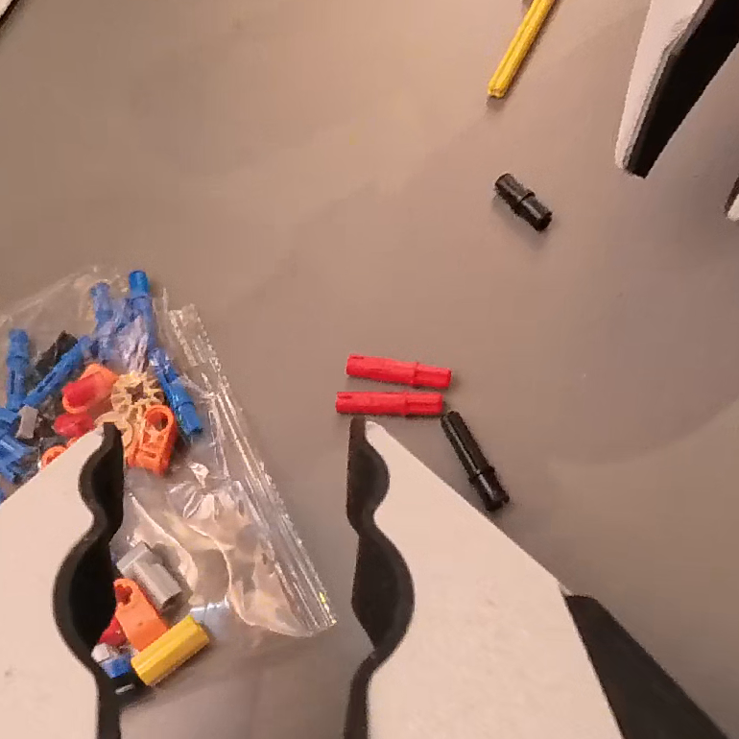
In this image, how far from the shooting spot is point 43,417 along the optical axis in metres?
0.182

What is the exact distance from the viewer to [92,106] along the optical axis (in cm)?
23.6

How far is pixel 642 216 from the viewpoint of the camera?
20.5 cm

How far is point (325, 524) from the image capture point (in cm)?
17.0

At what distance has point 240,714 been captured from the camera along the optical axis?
149 millimetres

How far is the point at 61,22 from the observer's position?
0.253m

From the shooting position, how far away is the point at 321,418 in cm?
18.3
